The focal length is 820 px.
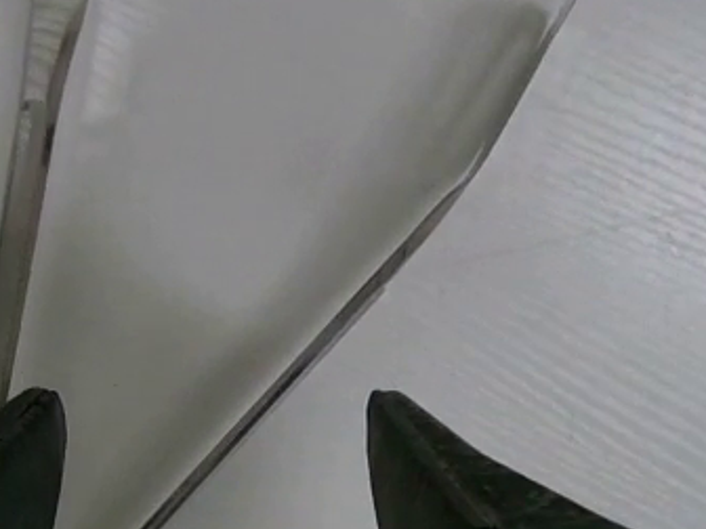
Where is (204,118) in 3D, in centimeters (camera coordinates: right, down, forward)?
(-4.2, -4.1, 23.1)

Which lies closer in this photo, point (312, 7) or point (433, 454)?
point (433, 454)

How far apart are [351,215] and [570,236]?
58 millimetres

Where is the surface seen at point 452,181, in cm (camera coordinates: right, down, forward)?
(2.6, -2.2, 22.8)

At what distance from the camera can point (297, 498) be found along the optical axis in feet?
0.759

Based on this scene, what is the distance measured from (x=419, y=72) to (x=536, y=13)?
0.033 meters

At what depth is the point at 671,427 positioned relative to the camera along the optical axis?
0.227 m

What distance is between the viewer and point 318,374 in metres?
0.231

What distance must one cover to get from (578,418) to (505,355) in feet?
0.084

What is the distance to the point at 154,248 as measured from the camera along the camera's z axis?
0.232 m

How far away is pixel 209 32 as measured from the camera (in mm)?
230

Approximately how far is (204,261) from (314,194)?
0.036m

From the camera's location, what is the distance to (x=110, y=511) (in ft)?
0.766

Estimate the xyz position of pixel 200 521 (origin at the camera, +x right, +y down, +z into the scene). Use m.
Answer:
(-0.044, 0.075, 0.233)

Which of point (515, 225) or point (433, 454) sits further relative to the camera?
point (515, 225)

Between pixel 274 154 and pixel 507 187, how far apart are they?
2.50 inches

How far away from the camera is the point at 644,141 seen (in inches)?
8.91

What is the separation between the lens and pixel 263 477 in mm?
232

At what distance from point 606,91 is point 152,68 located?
122 mm

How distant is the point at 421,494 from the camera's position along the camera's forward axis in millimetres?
107
